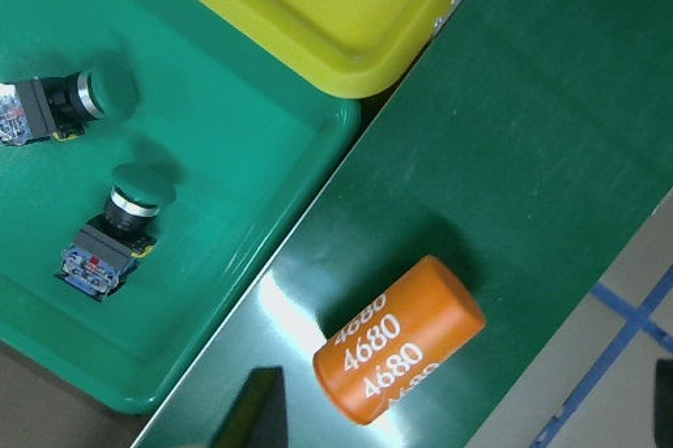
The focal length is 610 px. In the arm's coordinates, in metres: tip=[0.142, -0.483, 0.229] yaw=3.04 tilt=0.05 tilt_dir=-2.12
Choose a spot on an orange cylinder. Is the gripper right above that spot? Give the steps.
Orange cylinder: at (399, 340)
Going straight down, the gripper lands at: (439, 256)
Gap right in the picture: about -0.021 m
Gap up in the picture: about -0.034 m
Picture right, in the arm's axes = (cos(yaw), sin(yaw)) = (cos(3.04), sin(3.04)) = (-0.995, 0.101)
Picture up, in the arm's axes = (-sin(yaw), cos(yaw)) = (-0.101, -0.995)
Move = gap right * picture right + gap up * picture up = -0.021 * (-0.995, 0.101) + (-0.034) * (-0.101, -0.995) = (0.024, 0.032) m
New position = tip + move = (0.142, -0.483) + (0.024, 0.032) = (0.166, -0.451) m
Distance to move = sqrt(0.024^2 + 0.032^2) = 0.040 m
Lined up (within 0.02 m)? 0.040 >= 0.02, so no
